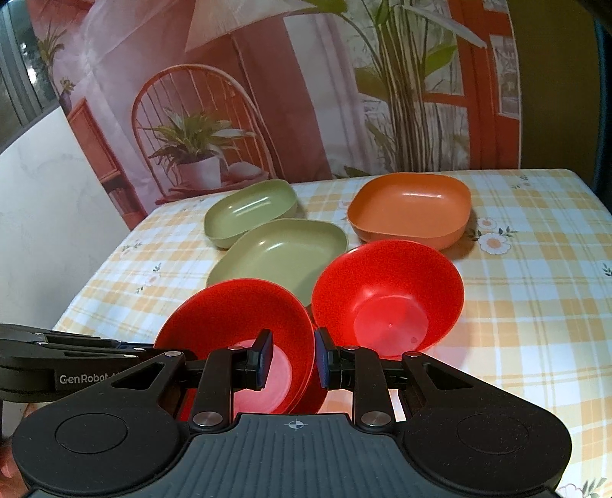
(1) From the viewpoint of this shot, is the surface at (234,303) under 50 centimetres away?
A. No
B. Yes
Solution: B
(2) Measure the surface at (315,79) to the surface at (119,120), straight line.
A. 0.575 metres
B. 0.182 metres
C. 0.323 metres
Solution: A
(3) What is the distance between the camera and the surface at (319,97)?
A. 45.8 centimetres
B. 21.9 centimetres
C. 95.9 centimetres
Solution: A
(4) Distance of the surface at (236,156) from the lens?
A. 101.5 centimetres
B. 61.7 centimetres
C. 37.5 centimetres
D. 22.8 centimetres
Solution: B
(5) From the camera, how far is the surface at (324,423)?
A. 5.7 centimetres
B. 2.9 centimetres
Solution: A
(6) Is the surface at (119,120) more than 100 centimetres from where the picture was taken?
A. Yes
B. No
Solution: B
